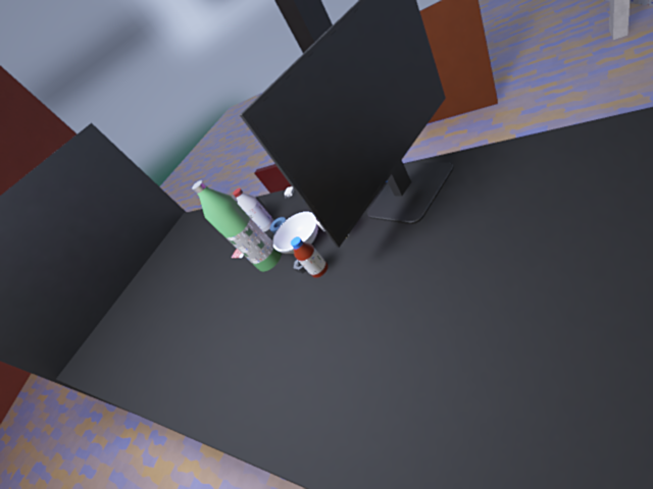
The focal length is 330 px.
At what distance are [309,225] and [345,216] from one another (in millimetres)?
287

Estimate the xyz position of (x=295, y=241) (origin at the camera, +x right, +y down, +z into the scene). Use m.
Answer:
(-0.075, -0.006, 0.807)

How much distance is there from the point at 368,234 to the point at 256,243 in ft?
1.028

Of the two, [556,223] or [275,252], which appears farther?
[275,252]

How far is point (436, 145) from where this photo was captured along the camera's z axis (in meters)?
2.369

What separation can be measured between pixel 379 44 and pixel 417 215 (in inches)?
15.38

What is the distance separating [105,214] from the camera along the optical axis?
1381 millimetres

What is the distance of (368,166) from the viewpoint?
77.0 centimetres

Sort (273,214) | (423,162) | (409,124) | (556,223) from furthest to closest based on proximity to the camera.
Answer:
(273,214) > (423,162) > (409,124) > (556,223)

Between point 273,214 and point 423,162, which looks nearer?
point 423,162

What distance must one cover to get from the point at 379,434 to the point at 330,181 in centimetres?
47.2

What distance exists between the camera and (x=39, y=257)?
3.922ft

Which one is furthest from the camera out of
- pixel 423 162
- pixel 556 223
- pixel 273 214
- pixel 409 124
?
pixel 273 214

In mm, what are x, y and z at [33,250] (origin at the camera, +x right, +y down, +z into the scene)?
(-1036, 20, 1183)

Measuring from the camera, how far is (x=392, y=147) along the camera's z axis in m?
0.816

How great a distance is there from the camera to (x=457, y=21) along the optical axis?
6.650 ft

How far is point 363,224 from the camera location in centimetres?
91.4

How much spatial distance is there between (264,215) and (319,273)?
1.229 feet

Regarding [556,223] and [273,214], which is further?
[273,214]

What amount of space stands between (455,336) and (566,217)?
1.028 ft

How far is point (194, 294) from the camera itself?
1.113m

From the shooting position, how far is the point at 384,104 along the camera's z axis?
770mm

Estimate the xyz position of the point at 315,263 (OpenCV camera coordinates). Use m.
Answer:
(-0.027, 0.047, 0.835)
